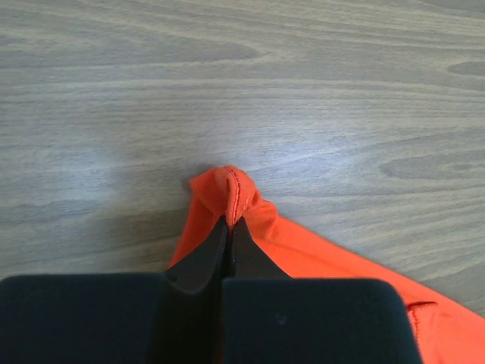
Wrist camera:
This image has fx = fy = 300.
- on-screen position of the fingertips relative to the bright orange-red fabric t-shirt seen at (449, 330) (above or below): Above.
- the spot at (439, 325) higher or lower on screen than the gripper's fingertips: Lower.
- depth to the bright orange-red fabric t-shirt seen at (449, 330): 9.3 in.
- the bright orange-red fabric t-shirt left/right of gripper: Right.
